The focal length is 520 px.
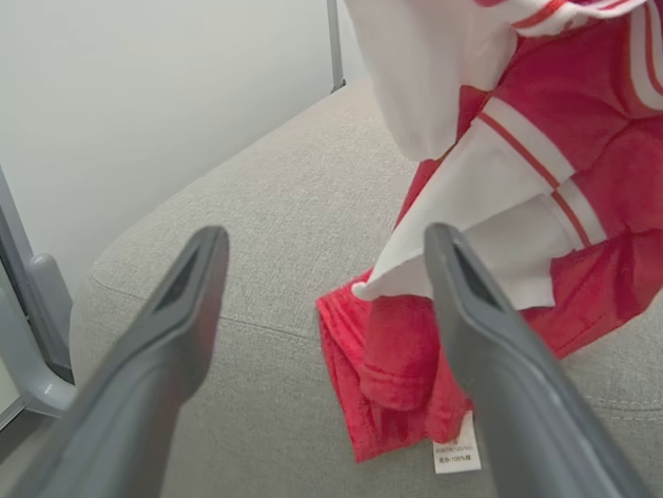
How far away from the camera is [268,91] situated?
3.869 ft

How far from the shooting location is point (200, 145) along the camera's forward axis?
0.989m

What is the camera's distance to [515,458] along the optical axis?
0.062 metres

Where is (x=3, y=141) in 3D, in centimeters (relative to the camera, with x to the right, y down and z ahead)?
(-41.2, -13.4, 63.6)

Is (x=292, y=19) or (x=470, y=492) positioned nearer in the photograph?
(x=470, y=492)

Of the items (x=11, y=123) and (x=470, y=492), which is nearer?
(x=470, y=492)

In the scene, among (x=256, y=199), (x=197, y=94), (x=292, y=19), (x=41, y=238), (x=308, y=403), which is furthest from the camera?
(x=292, y=19)

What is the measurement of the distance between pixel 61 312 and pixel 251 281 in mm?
475

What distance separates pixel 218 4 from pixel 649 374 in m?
0.953

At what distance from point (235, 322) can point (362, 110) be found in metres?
0.394

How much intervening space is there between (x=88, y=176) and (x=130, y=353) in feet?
2.535

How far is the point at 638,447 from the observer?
28.0 centimetres

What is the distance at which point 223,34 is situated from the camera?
0.992 metres

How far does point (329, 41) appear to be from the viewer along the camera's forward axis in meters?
1.418

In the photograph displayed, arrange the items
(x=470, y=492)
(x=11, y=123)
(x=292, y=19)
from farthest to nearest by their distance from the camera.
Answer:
(x=292, y=19) > (x=11, y=123) > (x=470, y=492)

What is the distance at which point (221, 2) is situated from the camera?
0.969 m

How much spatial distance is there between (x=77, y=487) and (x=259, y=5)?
1181mm

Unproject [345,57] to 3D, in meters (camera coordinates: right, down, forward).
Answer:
(0.043, -0.574, 1.500)

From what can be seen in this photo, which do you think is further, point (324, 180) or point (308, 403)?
point (324, 180)

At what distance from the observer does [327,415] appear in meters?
0.354

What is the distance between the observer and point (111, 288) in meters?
0.458

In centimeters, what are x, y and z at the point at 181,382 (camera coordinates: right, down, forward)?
(-2.4, 2.1, 8.4)

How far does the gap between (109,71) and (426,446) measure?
70.5 cm
